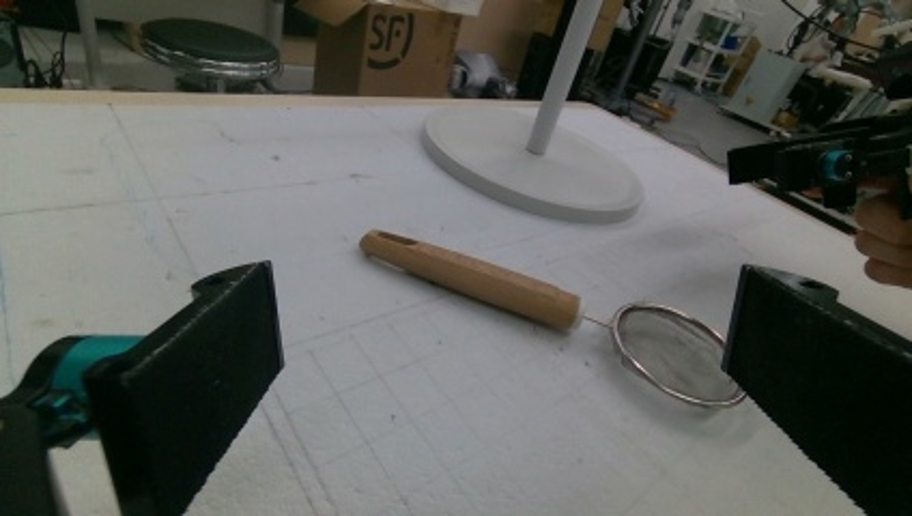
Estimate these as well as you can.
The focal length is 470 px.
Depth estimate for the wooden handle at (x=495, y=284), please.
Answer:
24.4 cm, roughly.
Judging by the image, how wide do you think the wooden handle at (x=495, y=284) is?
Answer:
roughly 1.8 cm
